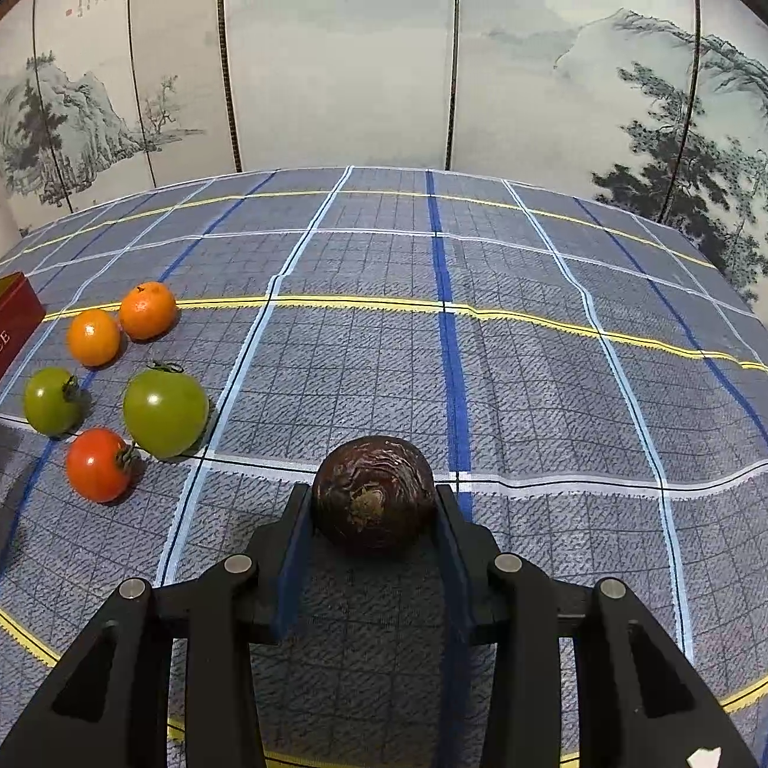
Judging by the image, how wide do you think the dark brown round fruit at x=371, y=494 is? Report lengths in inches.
1.4
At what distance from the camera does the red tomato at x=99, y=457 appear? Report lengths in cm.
11.1
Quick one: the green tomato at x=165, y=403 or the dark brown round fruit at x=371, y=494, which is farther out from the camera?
green tomato
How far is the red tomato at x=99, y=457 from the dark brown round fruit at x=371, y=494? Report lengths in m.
0.107
